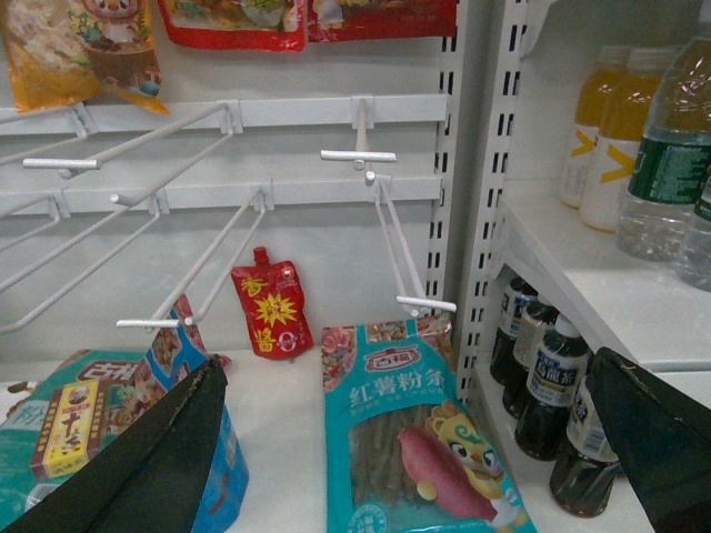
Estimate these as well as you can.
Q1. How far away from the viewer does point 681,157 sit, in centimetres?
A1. 38.2 centimetres

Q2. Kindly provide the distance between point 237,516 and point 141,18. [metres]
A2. 0.507 metres

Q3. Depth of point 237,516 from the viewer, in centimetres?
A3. 45.7 centimetres

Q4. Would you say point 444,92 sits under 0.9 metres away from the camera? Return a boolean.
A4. True

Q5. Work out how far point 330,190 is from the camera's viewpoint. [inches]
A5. 22.1 inches

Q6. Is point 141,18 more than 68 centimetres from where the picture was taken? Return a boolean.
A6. False

